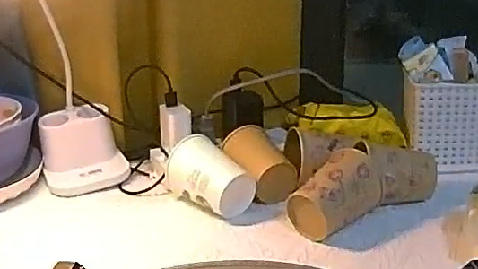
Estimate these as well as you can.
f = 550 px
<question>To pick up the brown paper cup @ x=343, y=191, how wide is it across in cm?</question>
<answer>5.8 centimeters wide.</answer>
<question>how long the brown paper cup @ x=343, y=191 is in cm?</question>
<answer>9.9 centimeters end to end.</answer>
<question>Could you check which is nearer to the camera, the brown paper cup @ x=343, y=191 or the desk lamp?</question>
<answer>The brown paper cup is the nearer one.</answer>
